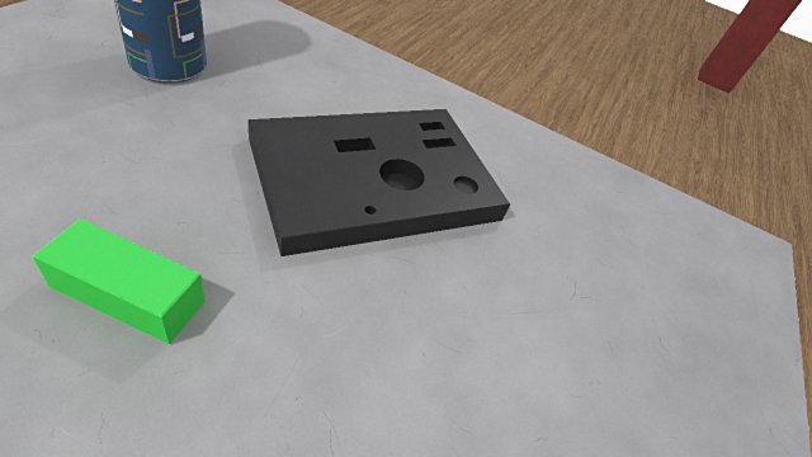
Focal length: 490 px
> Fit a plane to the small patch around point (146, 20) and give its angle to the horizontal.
Approx. 90°.
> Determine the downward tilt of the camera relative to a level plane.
Approx. 46°.
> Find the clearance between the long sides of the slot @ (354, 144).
Approx. 1.2cm.
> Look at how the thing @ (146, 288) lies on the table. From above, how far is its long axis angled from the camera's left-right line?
Approx. 21°.
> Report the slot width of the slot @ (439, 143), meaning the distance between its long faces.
Approx. 0.9cm.
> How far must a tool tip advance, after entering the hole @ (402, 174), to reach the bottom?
Approx. 1.3cm.
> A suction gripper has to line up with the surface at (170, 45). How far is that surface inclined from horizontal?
Approx. 90°.
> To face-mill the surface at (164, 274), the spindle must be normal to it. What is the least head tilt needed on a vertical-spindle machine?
Approx. 0°.
